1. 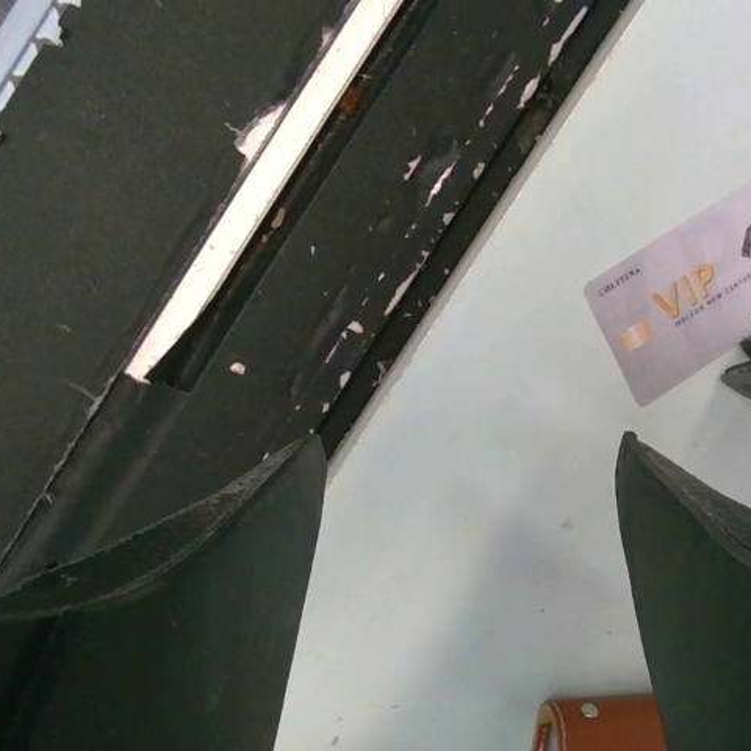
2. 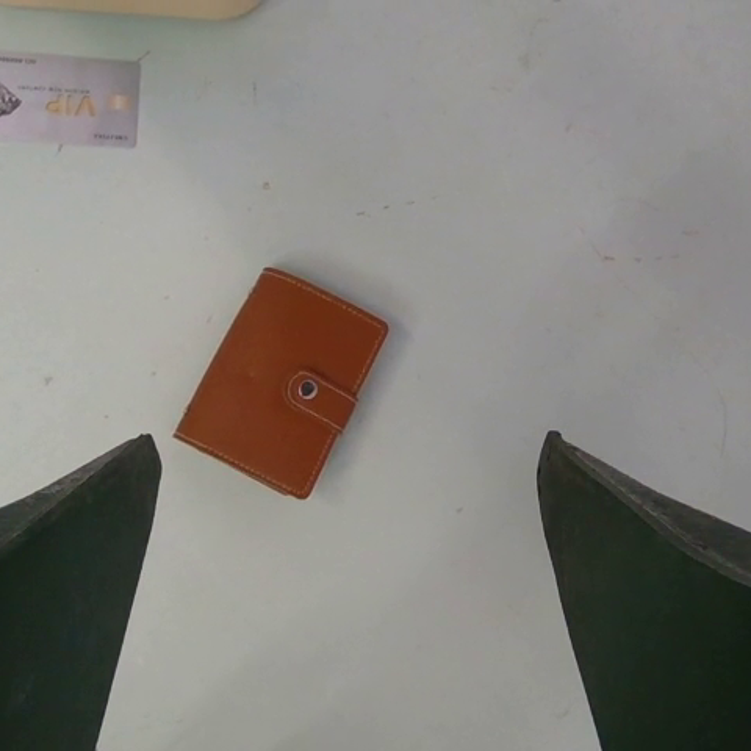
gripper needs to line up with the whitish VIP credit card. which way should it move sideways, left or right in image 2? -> Left.
